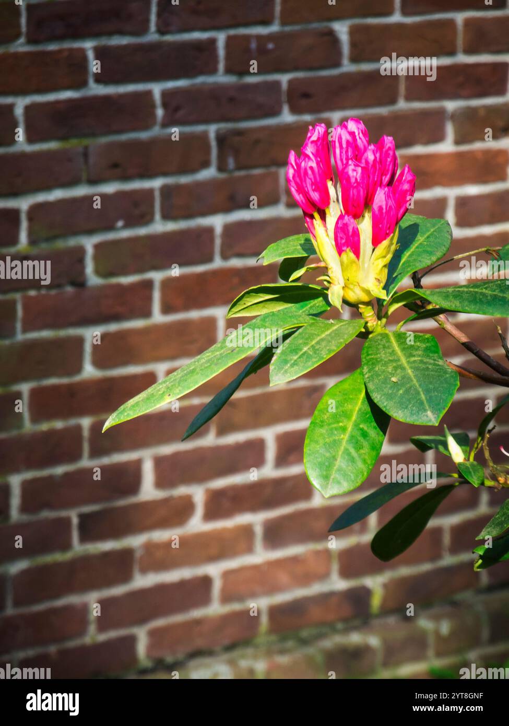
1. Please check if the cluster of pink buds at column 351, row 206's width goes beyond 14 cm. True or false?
false
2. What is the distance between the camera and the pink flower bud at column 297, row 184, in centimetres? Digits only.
69
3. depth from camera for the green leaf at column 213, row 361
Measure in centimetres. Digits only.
67
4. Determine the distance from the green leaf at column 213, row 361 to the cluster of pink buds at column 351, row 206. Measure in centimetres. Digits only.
11
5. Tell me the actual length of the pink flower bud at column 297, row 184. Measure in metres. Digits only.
0.03
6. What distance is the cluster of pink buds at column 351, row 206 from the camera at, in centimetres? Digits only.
67
